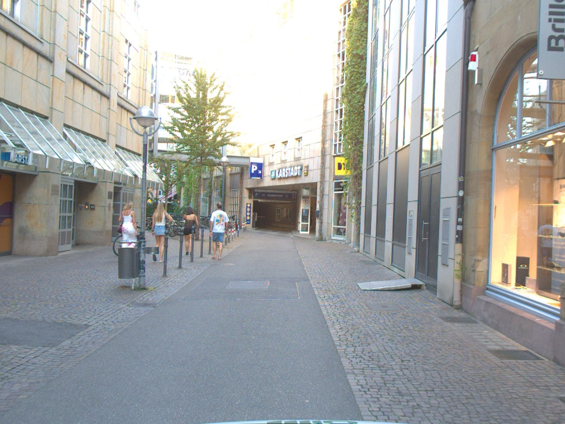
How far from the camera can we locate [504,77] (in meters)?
8.39

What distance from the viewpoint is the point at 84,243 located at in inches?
862

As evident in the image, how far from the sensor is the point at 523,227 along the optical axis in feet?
30.4

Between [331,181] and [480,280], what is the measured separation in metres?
23.3

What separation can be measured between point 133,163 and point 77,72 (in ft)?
18.1

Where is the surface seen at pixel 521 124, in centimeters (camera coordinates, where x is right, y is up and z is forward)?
(378, 131, 901)

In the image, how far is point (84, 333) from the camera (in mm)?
7410

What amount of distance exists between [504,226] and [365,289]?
3.40 metres

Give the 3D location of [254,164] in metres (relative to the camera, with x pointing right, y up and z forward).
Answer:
(-2.04, 3.34, 41.97)

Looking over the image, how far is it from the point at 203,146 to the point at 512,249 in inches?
915

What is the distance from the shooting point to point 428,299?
10171 millimetres

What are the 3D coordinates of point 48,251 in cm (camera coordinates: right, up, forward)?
(-681, -109, 1662)

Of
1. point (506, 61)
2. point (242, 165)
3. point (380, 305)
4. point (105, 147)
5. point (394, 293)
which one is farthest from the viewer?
point (242, 165)

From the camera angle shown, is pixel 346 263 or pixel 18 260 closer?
pixel 18 260

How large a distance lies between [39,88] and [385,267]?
10.7m

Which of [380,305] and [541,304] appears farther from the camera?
[380,305]

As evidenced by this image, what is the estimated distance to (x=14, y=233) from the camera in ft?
54.7

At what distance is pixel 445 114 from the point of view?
1053 cm

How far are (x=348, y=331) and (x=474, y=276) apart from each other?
9.44ft

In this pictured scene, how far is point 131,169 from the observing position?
23.6 metres

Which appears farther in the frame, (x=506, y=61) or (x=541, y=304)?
(x=506, y=61)

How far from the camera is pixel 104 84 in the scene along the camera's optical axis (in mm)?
21393

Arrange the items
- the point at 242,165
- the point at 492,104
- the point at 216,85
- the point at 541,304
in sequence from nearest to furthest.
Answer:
1. the point at 541,304
2. the point at 492,104
3. the point at 216,85
4. the point at 242,165
